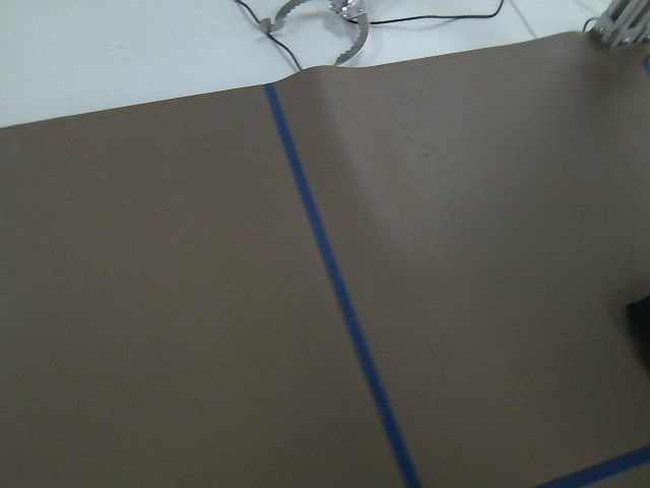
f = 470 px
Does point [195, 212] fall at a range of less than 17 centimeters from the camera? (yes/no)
No
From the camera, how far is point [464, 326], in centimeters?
36.1 centimeters
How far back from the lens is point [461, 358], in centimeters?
34.8 centimeters
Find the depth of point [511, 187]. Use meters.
0.420 meters
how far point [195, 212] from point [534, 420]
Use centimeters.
29.8 centimeters
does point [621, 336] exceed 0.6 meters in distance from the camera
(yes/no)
No
